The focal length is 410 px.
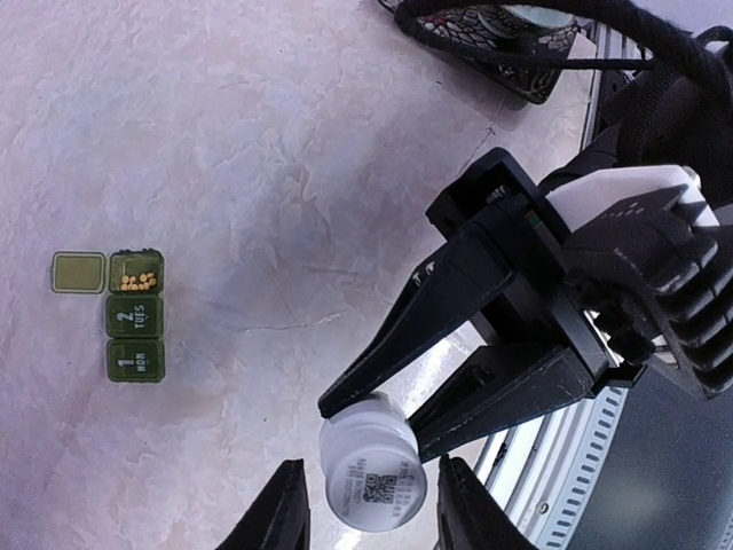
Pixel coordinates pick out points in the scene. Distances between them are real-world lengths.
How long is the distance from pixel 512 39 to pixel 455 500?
17.11 inches

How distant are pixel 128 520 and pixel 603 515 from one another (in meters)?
0.410

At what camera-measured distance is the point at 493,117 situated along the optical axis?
0.346m

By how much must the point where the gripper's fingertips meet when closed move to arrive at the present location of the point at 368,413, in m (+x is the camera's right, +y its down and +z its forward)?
(-0.001, -0.011, 0.020)

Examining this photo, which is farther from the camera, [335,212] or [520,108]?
[520,108]

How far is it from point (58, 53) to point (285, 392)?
0.390 meters

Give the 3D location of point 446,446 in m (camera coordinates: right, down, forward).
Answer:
(0.026, 0.057, 0.125)

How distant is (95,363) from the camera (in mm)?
244

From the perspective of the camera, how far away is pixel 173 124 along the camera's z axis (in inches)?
11.29

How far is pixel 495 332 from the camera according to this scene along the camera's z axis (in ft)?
0.525

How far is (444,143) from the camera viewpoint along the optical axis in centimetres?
32.9

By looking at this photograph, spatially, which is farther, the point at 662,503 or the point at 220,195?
the point at 662,503

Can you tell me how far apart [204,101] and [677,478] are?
1.988ft

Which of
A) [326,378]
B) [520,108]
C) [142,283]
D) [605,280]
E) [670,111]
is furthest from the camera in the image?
[520,108]

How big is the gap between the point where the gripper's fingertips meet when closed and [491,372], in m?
0.063

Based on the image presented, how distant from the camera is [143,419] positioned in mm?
244

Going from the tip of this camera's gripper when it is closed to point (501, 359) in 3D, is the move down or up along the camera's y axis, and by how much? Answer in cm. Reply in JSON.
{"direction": "up", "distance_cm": 2.0}

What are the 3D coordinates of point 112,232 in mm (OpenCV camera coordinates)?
(-192, -33, 263)

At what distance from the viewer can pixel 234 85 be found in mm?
303

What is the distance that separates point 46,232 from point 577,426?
0.472m

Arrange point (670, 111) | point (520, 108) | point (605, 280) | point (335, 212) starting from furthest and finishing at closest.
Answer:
point (520, 108) > point (335, 212) > point (670, 111) > point (605, 280)

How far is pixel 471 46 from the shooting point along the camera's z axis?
345 millimetres

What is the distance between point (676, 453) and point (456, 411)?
0.394 m

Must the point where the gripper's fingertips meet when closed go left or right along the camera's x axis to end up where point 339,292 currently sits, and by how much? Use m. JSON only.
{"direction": "left", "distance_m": 0.021}

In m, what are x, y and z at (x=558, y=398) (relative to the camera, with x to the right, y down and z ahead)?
(0.061, 0.039, 0.115)

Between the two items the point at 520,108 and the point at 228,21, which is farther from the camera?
the point at 520,108

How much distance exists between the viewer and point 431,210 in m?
0.158
